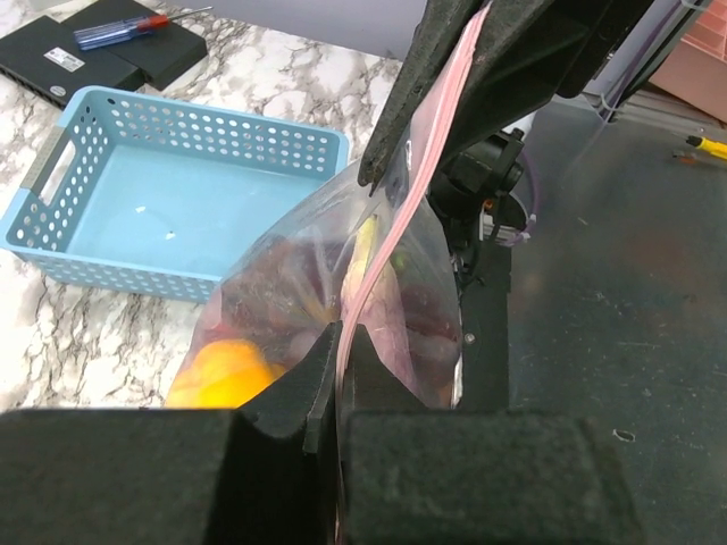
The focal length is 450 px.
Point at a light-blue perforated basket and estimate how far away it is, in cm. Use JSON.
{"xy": [173, 184], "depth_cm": 53.3}
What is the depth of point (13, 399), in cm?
40.5
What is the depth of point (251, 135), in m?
0.518
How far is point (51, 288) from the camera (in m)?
0.456
